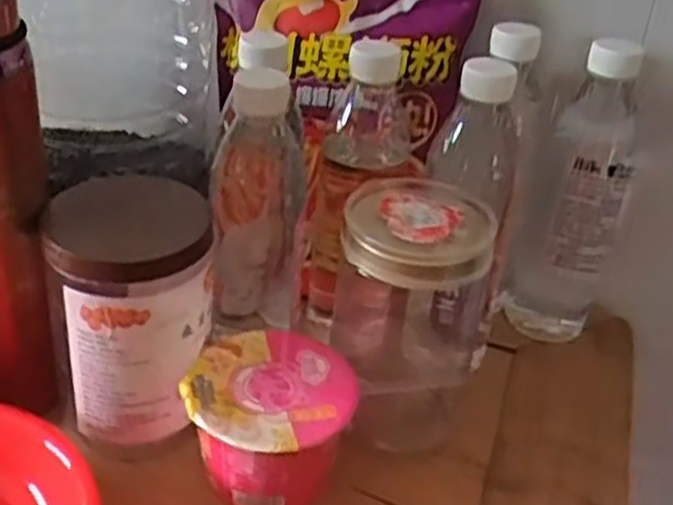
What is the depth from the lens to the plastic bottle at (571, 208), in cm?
59.1
